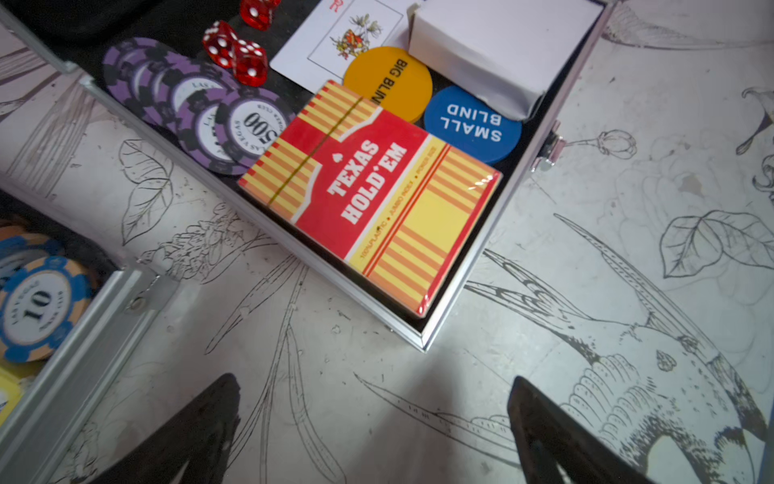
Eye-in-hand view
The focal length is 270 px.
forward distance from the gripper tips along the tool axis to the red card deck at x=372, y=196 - 4 centimetres
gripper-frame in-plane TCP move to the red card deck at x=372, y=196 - left by 0 centimetres, up by 5 centimetres
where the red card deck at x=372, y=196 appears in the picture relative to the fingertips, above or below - above
